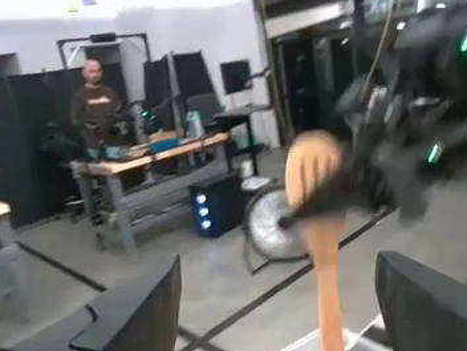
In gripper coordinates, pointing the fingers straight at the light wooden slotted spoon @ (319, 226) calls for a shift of 2.1 inches right and 3.8 inches down.
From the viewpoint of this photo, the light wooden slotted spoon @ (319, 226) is 14.8 inches away.
